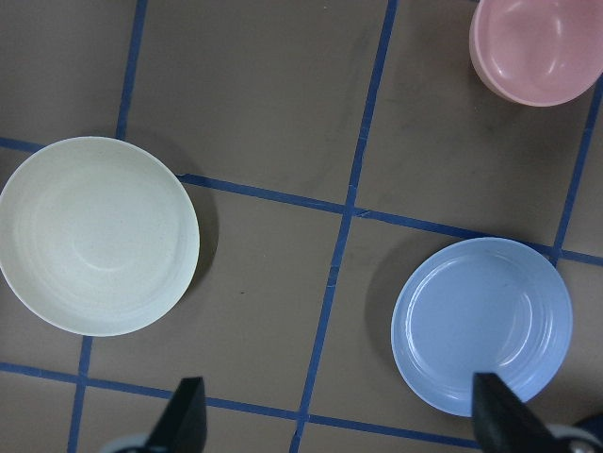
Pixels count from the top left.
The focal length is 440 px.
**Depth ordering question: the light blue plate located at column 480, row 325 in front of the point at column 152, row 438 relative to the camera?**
No.

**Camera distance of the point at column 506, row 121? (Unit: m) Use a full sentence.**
Measured from the camera, the point at column 506, row 121 is 0.467 meters away.

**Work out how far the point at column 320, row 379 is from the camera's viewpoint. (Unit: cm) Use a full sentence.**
The range from the camera to the point at column 320, row 379 is 49.3 centimeters.

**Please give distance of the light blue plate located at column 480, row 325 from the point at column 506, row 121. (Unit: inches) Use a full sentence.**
The point at column 506, row 121 lies at a distance from the light blue plate located at column 480, row 325 of about 8.9 inches.

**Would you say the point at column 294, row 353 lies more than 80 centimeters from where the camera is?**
No.

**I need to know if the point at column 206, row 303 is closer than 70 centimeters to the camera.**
Yes.

